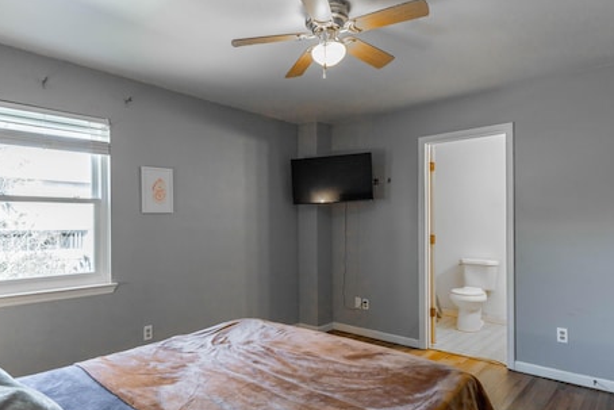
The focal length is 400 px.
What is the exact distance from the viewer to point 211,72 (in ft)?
10.4

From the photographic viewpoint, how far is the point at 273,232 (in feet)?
14.6

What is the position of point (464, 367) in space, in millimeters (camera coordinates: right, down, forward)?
(1403, 1469, 3619)

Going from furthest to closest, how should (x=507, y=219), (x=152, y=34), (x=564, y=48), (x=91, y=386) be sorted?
(x=507, y=219) → (x=564, y=48) → (x=152, y=34) → (x=91, y=386)

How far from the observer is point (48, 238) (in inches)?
108

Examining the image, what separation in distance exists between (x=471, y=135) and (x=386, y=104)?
859mm

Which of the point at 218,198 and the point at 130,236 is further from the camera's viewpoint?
the point at 218,198

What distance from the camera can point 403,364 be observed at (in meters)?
1.92

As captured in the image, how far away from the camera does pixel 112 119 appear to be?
3.11m

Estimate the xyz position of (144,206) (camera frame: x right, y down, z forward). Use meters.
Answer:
(-1.37, 0.02, 3.25)

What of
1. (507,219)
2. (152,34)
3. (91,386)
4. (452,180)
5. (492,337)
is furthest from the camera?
(452,180)

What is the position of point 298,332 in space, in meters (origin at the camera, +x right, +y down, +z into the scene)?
(-0.06, 0.78, 2.39)

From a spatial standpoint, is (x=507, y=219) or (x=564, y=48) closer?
(x=564, y=48)

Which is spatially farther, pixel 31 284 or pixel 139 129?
pixel 139 129

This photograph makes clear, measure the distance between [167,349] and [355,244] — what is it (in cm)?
293

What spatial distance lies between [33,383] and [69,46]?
2.14 meters

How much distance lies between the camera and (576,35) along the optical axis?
9.22 feet

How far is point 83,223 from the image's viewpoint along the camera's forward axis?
294 centimetres

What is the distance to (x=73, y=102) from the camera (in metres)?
2.89

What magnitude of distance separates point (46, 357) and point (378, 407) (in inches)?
94.4

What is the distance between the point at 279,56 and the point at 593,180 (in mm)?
2597

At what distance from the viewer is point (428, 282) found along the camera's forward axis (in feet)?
13.6

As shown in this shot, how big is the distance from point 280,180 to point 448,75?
2.00 m
